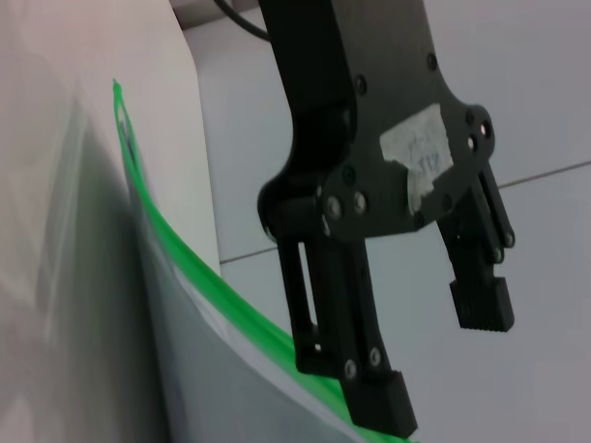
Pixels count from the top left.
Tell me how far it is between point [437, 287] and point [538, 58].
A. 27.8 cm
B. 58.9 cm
A
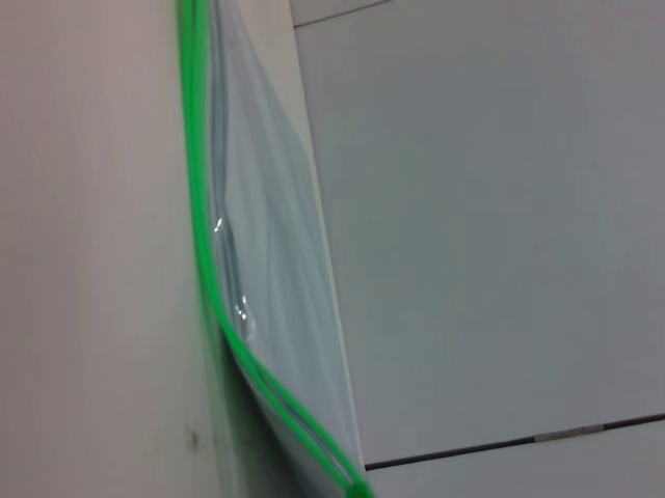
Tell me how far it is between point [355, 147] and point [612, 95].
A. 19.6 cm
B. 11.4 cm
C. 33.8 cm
A
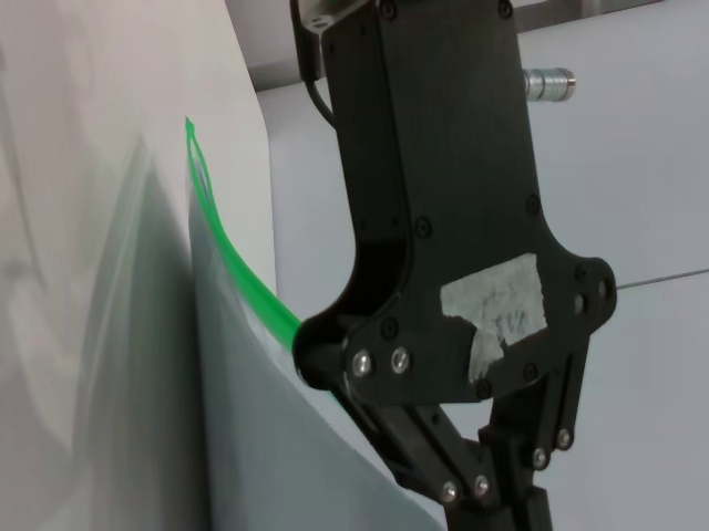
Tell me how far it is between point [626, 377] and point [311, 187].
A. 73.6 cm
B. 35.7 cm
B
